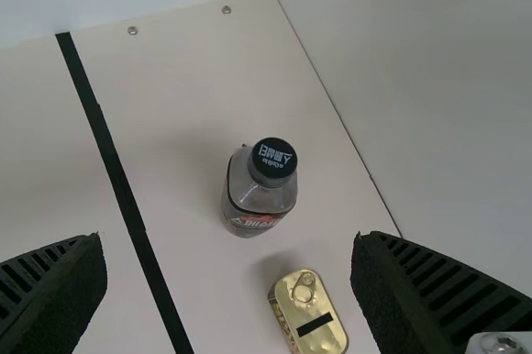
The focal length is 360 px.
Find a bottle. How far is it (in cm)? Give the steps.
Location: (259, 196)
Endpoints: (224, 187), (297, 187)
Size in pixels = 297 - 224 = 73 px
Real size ≈ 6.8 cm
Depth = focal length × real size / size in pixels = 360 × 6.8 / 73 = 33.5 cm
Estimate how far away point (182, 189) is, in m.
0.446
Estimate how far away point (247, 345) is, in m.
0.409
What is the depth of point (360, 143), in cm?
49.5
